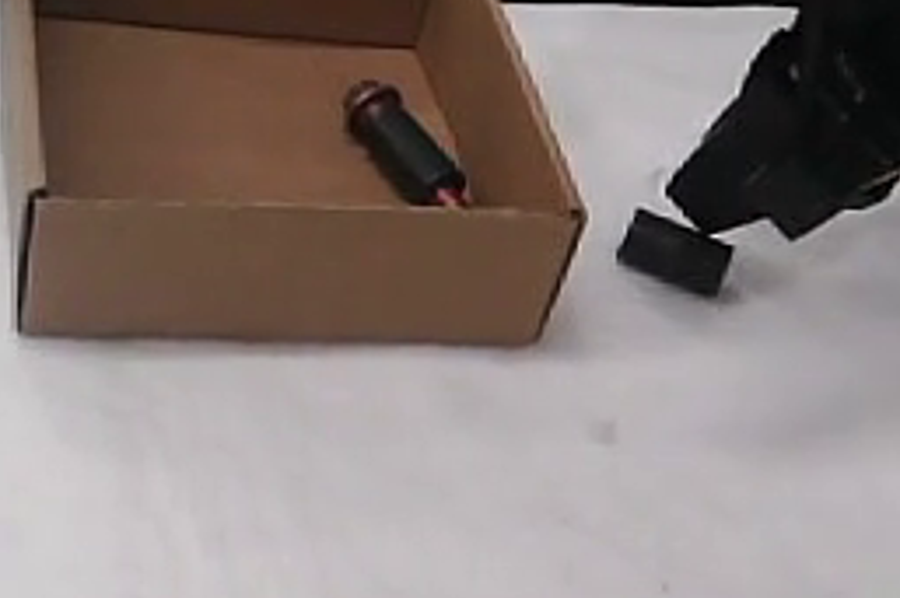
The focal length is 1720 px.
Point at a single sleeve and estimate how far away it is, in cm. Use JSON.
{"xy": [677, 246], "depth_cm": 53.8}
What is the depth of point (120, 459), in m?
0.437
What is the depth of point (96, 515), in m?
0.422
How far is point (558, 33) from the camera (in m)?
0.642
